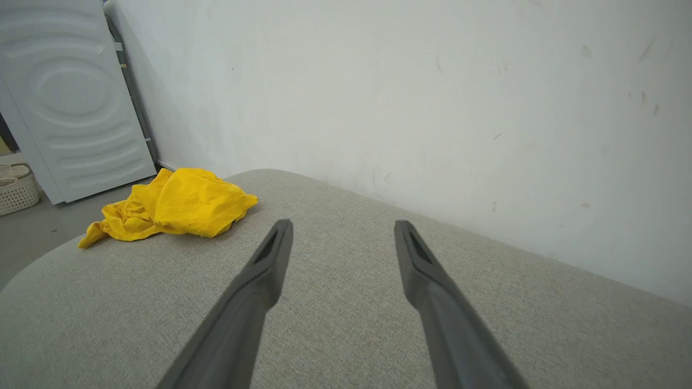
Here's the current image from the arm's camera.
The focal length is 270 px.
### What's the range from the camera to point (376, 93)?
approximately 55.0 cm

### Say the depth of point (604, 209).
approximately 38.9 cm

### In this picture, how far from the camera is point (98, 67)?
approximately 121.9 cm

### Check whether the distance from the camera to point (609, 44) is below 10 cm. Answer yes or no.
no

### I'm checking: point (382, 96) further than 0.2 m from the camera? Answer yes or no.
yes

